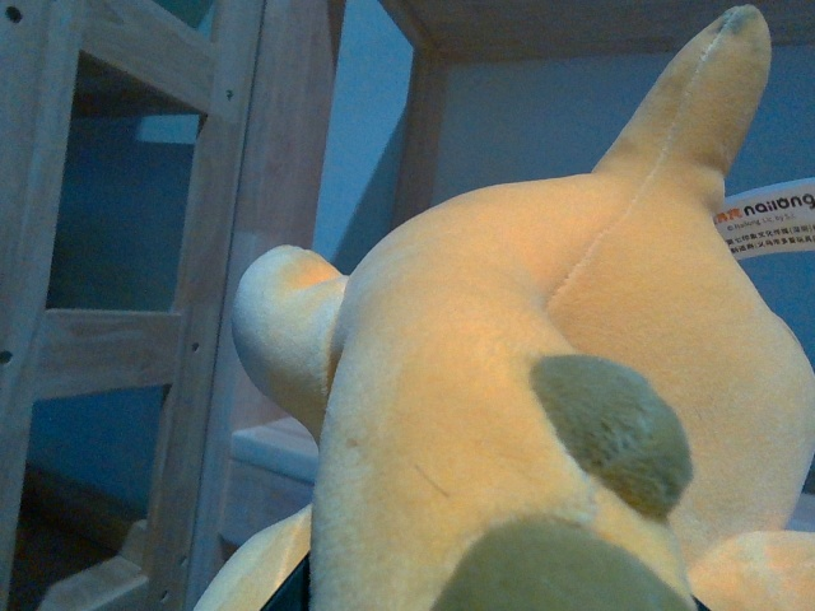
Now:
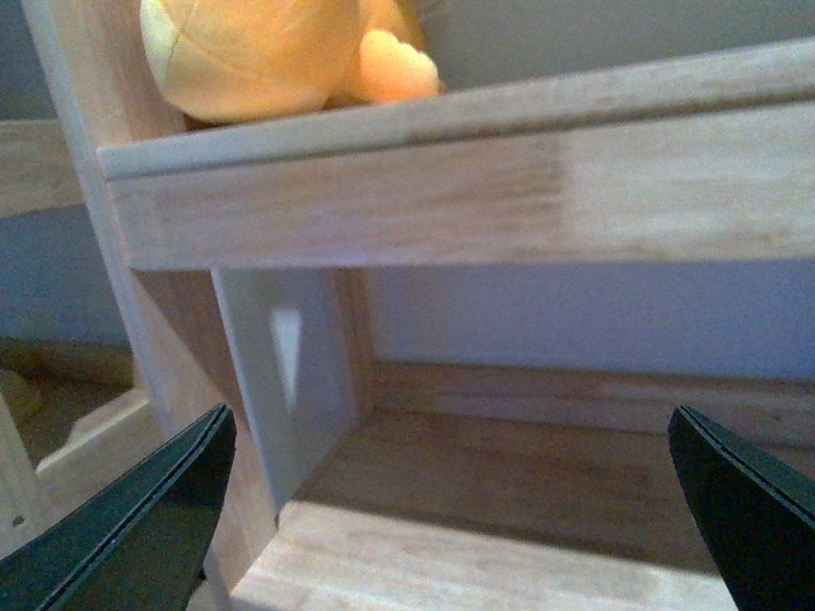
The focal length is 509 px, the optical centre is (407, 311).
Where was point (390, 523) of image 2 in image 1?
out of view
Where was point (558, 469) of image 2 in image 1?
out of view
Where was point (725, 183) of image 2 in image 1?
out of view
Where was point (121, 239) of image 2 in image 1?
[219, 507]
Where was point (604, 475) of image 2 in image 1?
out of view
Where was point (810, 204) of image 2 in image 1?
out of view
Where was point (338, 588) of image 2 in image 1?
out of view
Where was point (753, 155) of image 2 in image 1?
out of view
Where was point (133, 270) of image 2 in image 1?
[217, 534]
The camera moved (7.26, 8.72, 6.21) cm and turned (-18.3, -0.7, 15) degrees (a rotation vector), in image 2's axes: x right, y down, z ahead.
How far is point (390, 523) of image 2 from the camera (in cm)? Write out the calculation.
Same point in image 1: out of view, so can't triangulate
Depth by eye ≈ 44.4 cm
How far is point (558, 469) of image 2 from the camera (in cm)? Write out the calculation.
Same point in image 1: out of view, so can't triangulate
Depth by eye ≈ 48.6 cm
